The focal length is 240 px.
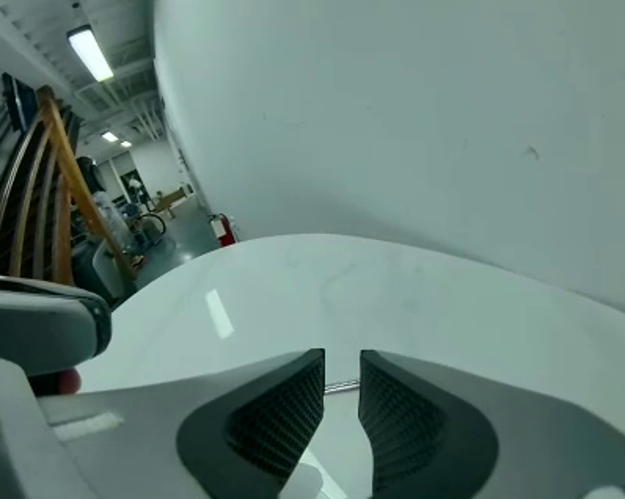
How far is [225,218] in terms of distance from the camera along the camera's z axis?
6.278 feet

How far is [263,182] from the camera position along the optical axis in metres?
0.716

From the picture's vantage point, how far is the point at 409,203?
10.86 inches

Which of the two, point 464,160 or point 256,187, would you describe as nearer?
point 464,160

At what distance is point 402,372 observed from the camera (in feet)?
0.261

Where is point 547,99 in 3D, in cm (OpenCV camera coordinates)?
(16.3, -10.6, 10.1)

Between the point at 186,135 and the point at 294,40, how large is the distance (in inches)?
73.72

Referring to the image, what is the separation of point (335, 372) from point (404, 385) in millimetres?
138

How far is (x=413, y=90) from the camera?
0.190m

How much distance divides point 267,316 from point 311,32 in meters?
0.375

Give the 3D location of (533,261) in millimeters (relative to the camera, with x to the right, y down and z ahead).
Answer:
(207, 14, 169)

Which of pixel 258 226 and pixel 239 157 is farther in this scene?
pixel 258 226

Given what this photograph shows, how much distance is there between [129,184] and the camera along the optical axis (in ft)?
12.300

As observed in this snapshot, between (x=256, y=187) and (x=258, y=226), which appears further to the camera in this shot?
(x=258, y=226)

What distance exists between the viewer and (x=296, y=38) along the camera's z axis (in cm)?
27.8

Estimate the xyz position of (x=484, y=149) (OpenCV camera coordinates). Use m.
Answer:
(0.148, -0.087, 0.164)

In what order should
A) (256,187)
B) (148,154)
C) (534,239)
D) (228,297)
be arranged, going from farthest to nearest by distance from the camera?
(148,154) → (256,187) → (228,297) → (534,239)

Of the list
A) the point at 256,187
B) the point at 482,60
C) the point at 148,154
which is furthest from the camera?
the point at 148,154

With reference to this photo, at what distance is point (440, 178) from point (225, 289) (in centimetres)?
33.7

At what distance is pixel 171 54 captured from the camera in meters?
1.052

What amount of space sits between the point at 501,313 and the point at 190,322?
14.87 inches

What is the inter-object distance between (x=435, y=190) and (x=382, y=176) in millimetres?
80

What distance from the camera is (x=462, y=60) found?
0.137 meters
